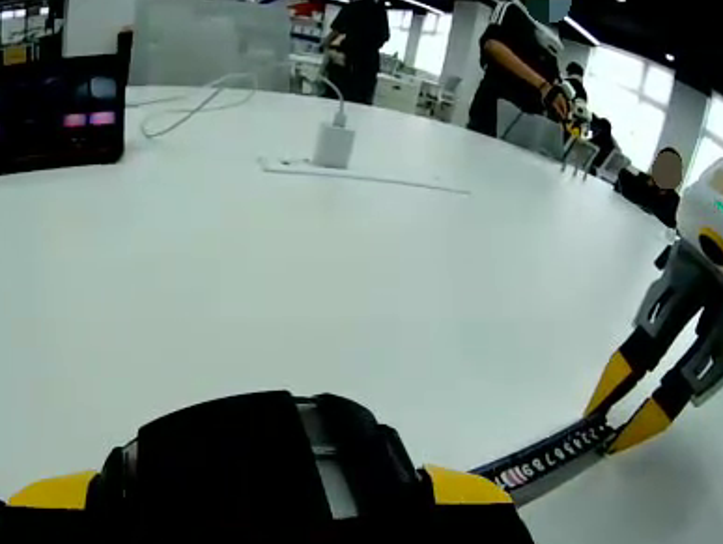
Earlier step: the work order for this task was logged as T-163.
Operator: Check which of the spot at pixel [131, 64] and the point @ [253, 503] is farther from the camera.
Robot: The spot at pixel [131, 64]
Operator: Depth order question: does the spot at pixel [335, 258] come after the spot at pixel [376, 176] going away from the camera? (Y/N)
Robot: N
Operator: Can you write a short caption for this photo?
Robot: A robot gripper holds the end of a dark strip printed with numbers while people work in the background.
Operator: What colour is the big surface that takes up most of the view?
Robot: It is white.
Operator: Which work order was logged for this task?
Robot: The work order logged was T-163.
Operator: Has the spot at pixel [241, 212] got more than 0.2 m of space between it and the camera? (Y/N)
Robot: Y
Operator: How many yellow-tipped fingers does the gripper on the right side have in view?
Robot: Two yellow-tipped fingers can be seen on it.
